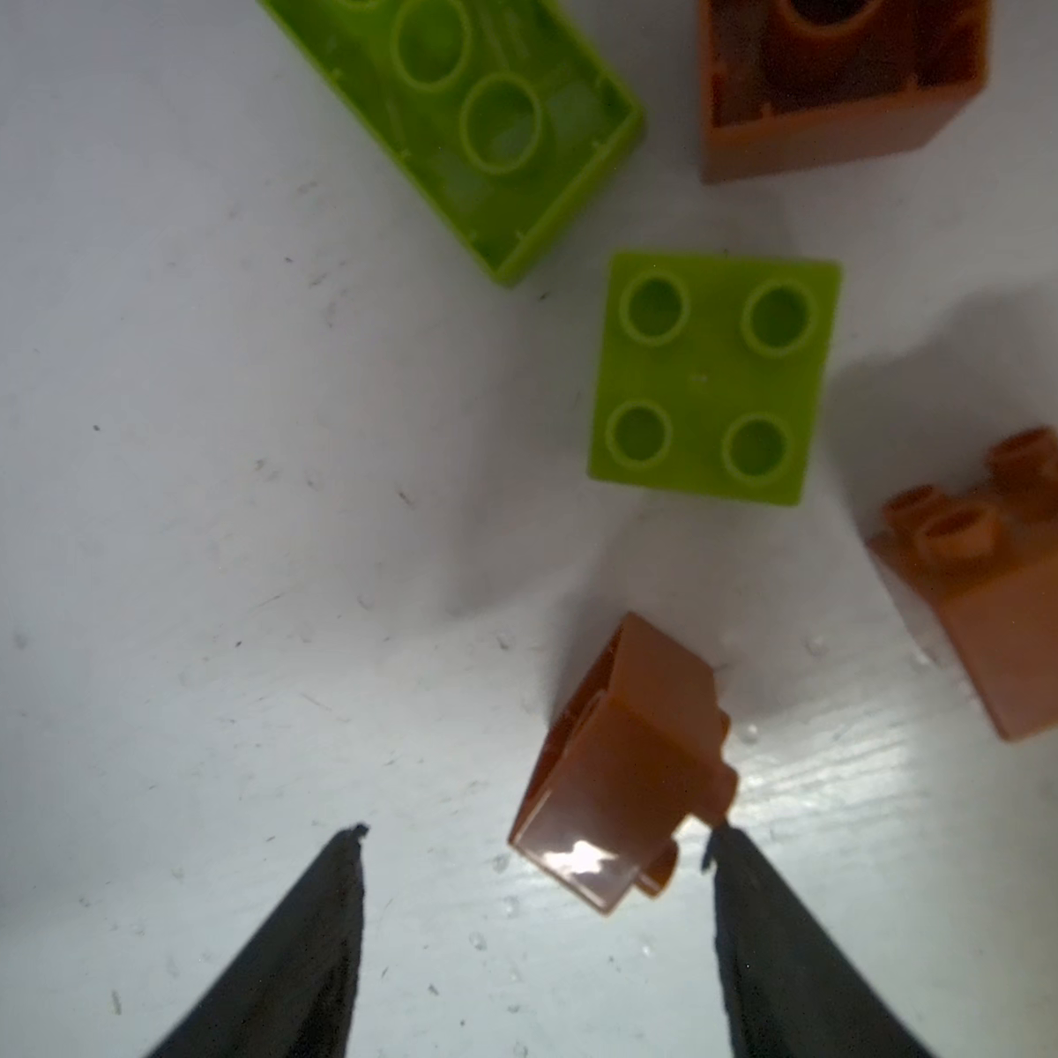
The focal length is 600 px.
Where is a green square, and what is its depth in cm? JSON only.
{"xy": [717, 328], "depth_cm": 8.3}
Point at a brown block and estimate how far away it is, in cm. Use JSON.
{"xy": [823, 78], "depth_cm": 8.1}
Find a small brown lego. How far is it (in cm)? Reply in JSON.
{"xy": [629, 769], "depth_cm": 8.8}
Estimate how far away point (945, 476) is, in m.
0.10
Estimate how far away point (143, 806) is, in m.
0.15
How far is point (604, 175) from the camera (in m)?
0.09
